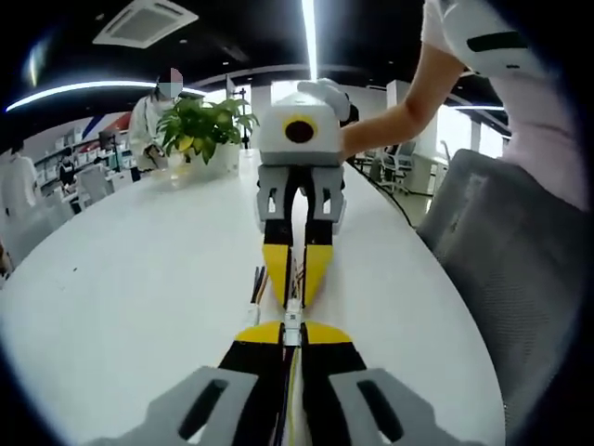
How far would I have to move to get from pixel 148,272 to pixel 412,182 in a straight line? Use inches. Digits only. 148.7
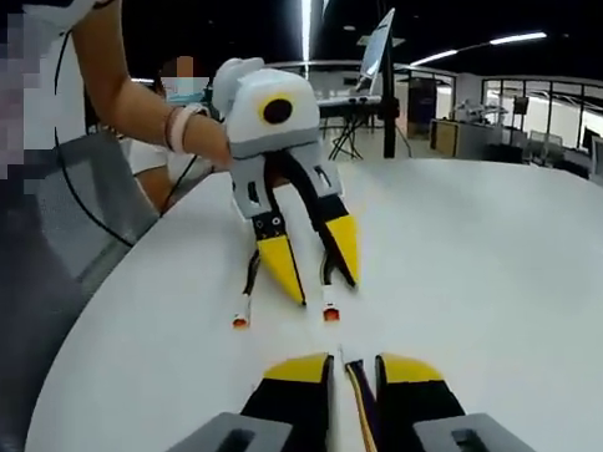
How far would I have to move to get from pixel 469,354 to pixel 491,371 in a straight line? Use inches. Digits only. 0.7
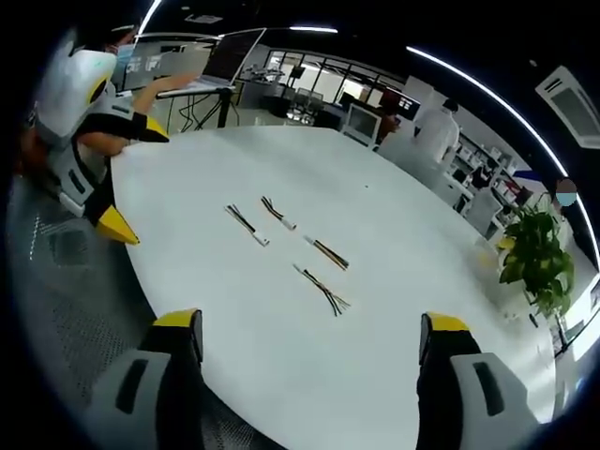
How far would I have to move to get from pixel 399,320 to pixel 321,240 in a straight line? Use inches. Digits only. 7.2
